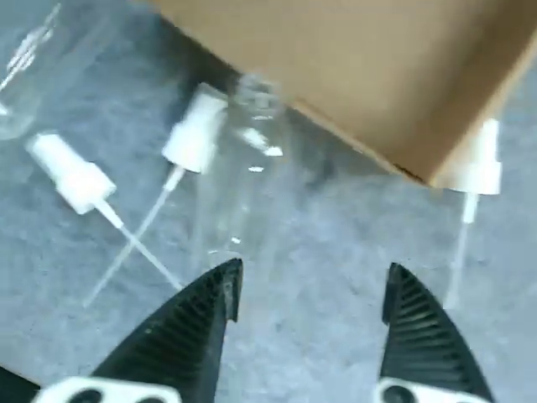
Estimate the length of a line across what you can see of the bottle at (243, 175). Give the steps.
Physical size ≈ 4.3 cm
Endpoints: (202, 172), (281, 179)
Apparent size = √((281 − 202)² + (179 − 172)²) = 79 px
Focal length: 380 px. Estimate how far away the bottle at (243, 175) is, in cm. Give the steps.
Depth = focal length × physical size / apparent size = 380 × 4.3 / 79 = 20.7 cm
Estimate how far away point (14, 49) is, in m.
0.186
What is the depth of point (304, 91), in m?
0.195
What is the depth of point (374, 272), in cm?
22.2
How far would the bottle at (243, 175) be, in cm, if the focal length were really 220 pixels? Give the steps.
Depth = focal length × physical size / apparent size = 220 × 4.3 / 79 = 12.0 cm
